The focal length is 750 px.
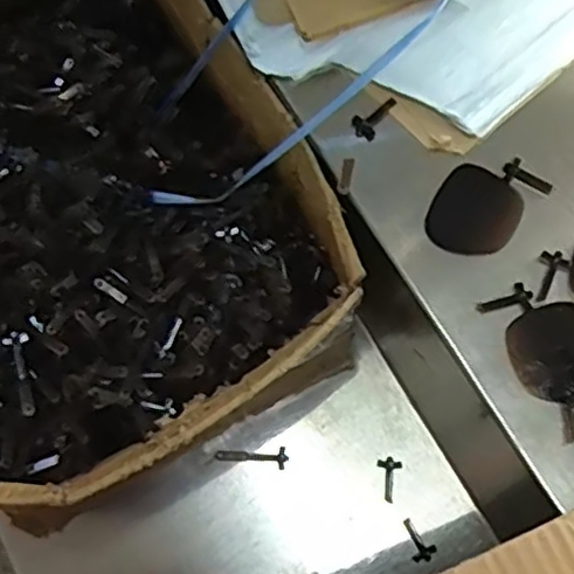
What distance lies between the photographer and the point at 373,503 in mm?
514

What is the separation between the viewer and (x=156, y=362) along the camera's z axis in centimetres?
45.7

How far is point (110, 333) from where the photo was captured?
45.7 cm

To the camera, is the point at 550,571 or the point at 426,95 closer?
the point at 550,571

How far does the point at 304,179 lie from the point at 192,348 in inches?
4.93

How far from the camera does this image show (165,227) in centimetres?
47.4

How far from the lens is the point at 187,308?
471 mm

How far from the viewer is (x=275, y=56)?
0.460 metres

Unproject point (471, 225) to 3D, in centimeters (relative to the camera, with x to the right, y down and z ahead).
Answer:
(10.4, -3.5, 42.9)

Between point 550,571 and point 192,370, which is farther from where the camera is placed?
point 192,370

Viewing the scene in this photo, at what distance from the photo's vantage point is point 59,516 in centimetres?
50.2

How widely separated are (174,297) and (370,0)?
21.6 cm

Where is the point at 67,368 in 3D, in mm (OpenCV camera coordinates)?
(-134, 50, 450)

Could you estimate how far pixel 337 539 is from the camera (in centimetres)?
50.6

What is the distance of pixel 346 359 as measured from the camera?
0.526 metres

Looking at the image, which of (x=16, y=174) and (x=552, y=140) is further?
(x=16, y=174)

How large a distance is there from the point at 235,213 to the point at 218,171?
37 mm

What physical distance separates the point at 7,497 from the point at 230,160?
25.3 cm

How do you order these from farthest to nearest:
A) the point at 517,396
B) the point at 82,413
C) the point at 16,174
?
the point at 16,174
the point at 82,413
the point at 517,396

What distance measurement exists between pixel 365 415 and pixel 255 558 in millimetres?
125

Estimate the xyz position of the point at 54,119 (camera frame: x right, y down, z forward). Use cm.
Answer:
(-15.4, -11.0, 49.4)

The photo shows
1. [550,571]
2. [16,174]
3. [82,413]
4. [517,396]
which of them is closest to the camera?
[550,571]

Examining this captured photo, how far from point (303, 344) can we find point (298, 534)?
6.32 inches
